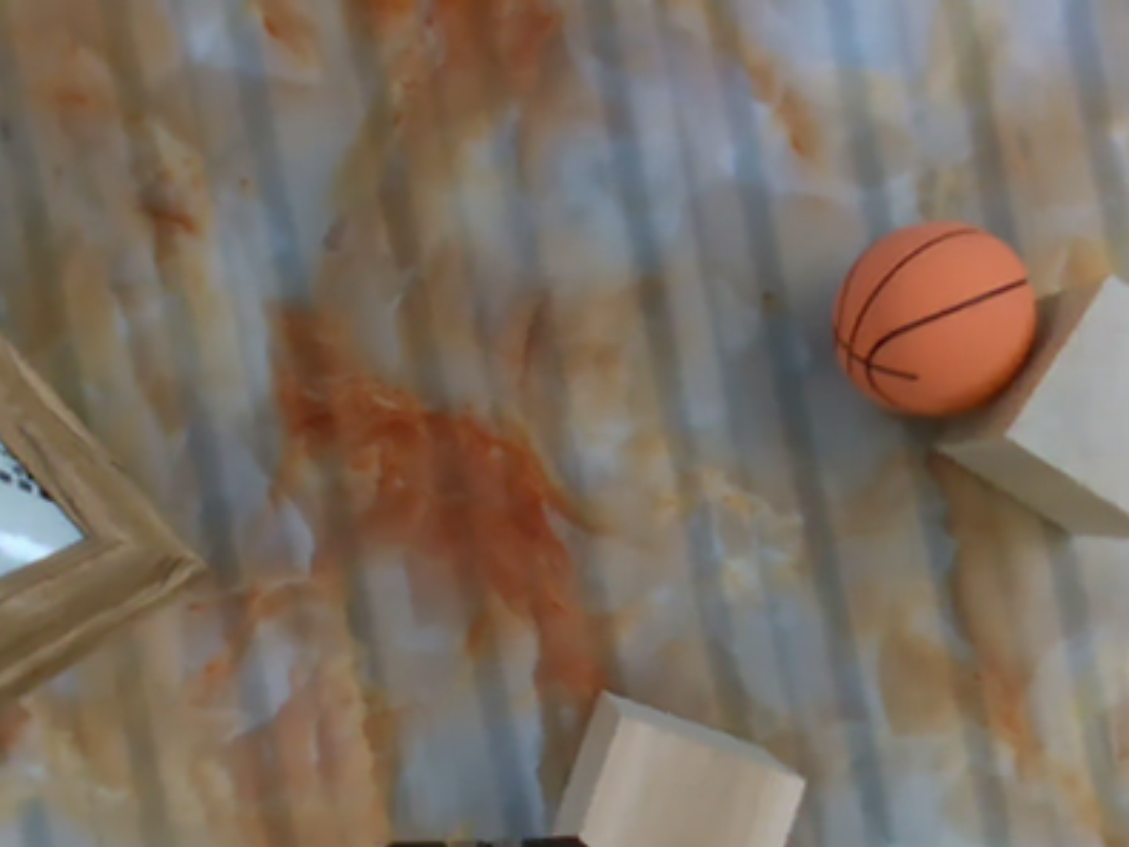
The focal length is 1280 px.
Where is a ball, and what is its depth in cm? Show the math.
Pixel: (936, 298)
Endpoints: (935, 223), (935, 414)
Apparent size = 414 - 223 = 191 px
Actual size ≈ 5.8 cm
Depth = focal length × actual size / apparent size = 1280 × 5.8 / 191 = 38.9 cm
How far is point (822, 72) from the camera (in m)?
0.441
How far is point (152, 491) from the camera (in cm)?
44.1
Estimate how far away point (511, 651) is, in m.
0.443
